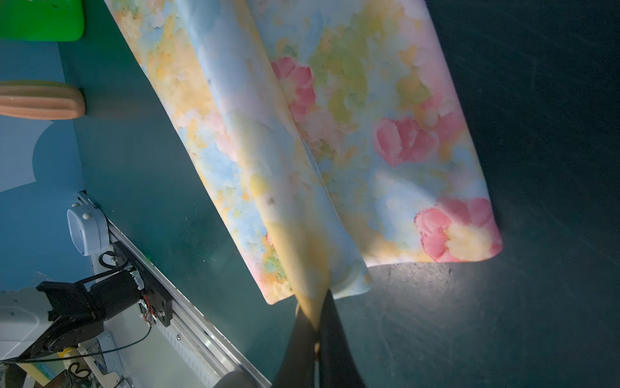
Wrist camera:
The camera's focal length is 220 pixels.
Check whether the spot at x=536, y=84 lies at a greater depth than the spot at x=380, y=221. No.
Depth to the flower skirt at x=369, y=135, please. 14.0 centimeters.
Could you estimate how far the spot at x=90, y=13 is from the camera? 31.0 centimeters.
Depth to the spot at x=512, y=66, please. 10.3 centimeters.
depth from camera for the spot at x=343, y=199 16.2 centimeters.
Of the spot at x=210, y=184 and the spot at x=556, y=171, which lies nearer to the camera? The spot at x=556, y=171.
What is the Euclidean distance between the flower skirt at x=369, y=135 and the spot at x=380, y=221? 5.5 centimeters.
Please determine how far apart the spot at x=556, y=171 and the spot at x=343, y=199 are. 11.1 centimeters.
